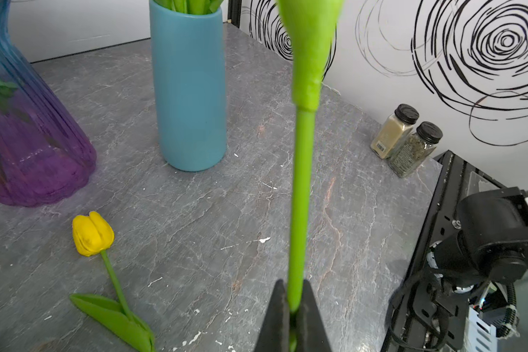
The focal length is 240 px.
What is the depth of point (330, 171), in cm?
45.3
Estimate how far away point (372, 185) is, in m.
0.458
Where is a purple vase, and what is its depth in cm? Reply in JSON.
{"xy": [23, 150], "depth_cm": 24.9}
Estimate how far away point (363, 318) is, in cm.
30.6
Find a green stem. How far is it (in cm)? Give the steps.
Pixel: (105, 257)
Opposite edges: (102, 250), (130, 319)
Size in the image = √((130 - 102)² + (319 - 250)²) = 74 px
True size ≈ 7.7 cm
Depth = focal length · true size / size in the image = 240 · 7.7 / 74 = 25.0 cm
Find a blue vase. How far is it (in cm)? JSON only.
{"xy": [188, 70], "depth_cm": 26.9}
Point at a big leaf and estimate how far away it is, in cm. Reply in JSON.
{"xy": [105, 309], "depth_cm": 24.0}
